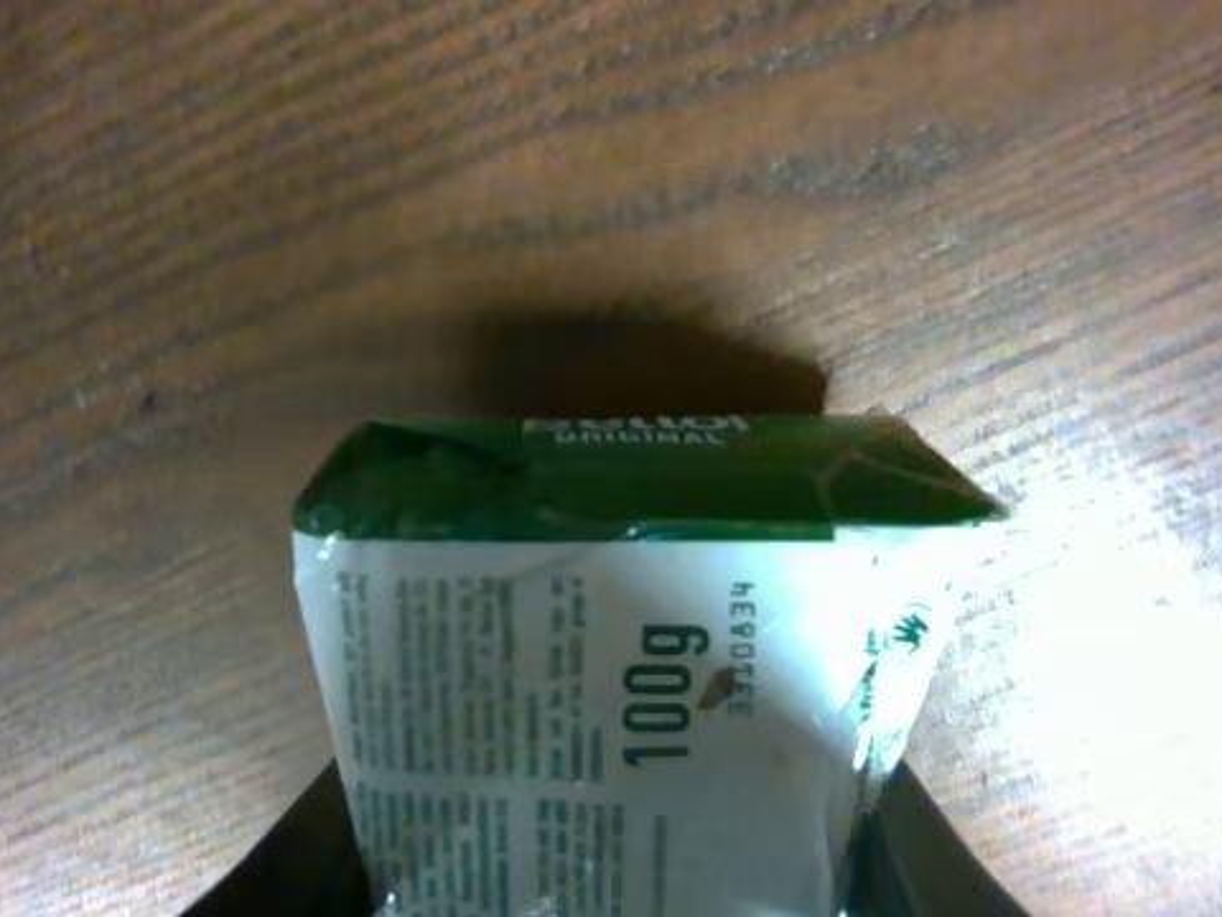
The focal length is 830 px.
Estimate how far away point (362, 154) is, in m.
0.08
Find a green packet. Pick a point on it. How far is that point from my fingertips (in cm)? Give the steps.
Where the fingertips would meet: at (556, 760), depth ~ 9.5 cm
Green packet: at (630, 602), depth ~ 6.2 cm
Forward = object depth - fingertip depth = 6.2 - 9.5 = -3.3 cm
Right of the fingertips ~ 0.6 cm
Down from the fingertips ~ -2.4 cm
Distance = sqrt(forward**2 + right**2 + down**2) = sqrt((-3.3)**2 + 0.6**2 + (-2.4)**2) = 4.1 cm
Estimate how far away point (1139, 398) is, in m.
0.09
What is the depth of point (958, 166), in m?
0.08
